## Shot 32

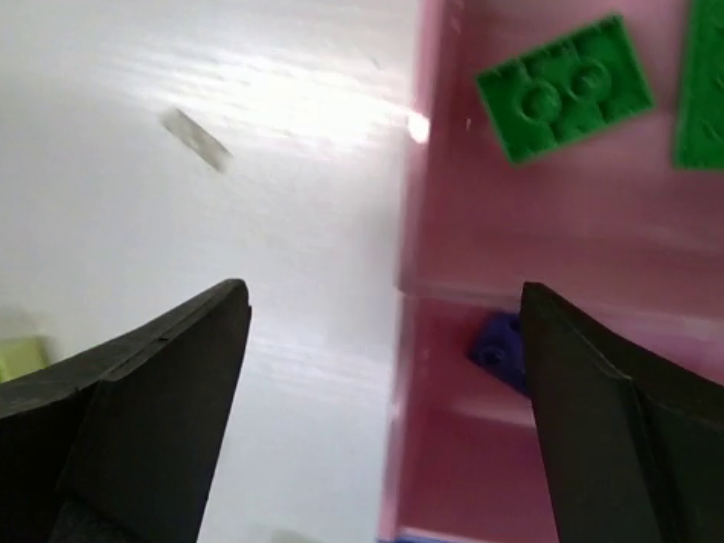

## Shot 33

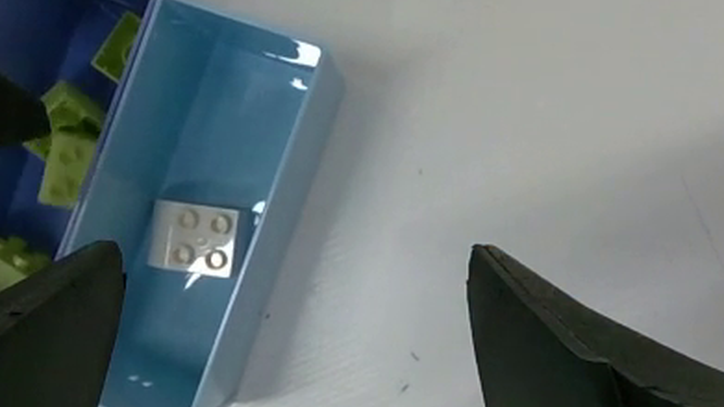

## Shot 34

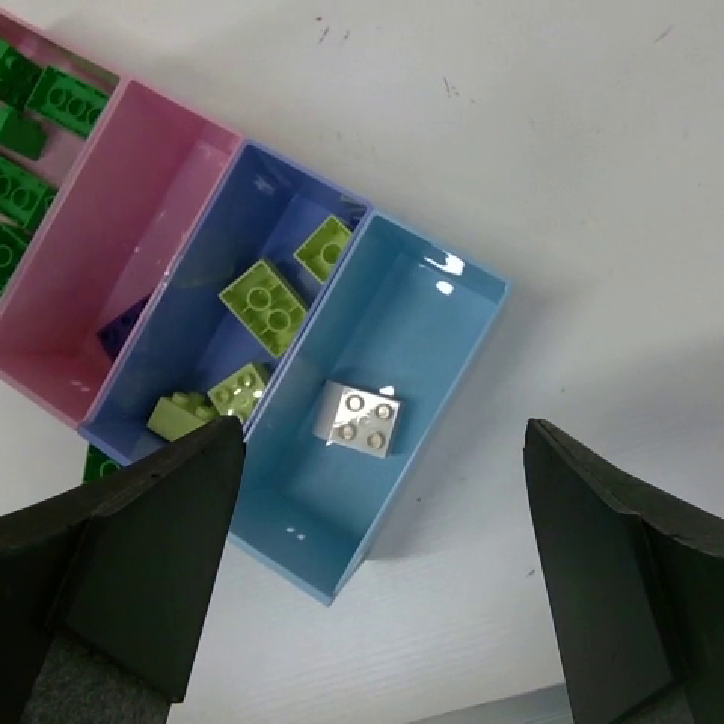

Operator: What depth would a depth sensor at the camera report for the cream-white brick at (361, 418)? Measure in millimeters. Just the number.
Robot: 316
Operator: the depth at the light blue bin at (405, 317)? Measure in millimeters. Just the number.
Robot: 336
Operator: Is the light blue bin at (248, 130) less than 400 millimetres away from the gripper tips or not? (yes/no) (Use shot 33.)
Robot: Yes
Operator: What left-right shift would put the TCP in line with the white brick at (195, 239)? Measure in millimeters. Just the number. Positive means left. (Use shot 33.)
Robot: 52
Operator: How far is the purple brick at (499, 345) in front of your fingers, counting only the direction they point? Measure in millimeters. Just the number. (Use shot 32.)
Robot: 22
